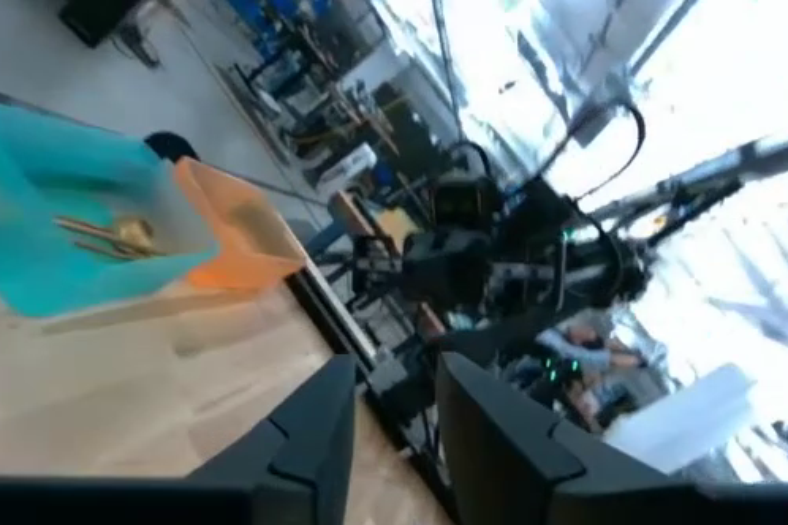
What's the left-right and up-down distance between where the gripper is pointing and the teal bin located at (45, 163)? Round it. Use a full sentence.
The alignment correction needed for the teal bin located at (45, 163) in the end effector's frame is 25cm to the left and 1cm up.
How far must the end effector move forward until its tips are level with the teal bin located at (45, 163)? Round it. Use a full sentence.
The along-axis distance from the fingertips to the teal bin located at (45, 163) works out to 31cm.
